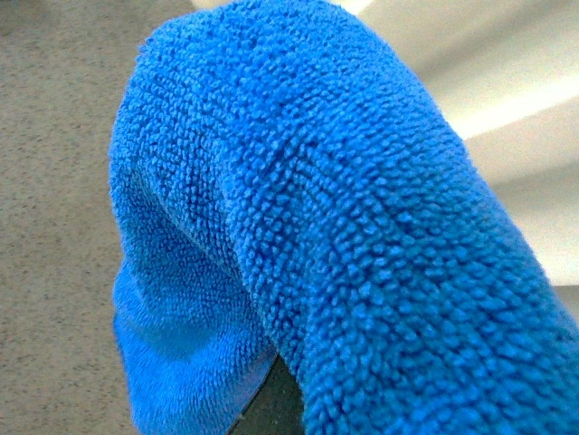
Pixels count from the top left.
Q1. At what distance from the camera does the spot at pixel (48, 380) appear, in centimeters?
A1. 27.6 centimeters

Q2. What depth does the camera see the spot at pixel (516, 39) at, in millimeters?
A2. 301 millimeters

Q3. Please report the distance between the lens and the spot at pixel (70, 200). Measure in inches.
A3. 12.5 inches

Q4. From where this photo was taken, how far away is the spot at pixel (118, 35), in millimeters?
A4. 389 millimeters

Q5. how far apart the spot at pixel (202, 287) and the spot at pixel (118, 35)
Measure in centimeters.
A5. 40.2 centimeters

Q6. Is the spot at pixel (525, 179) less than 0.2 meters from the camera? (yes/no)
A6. no

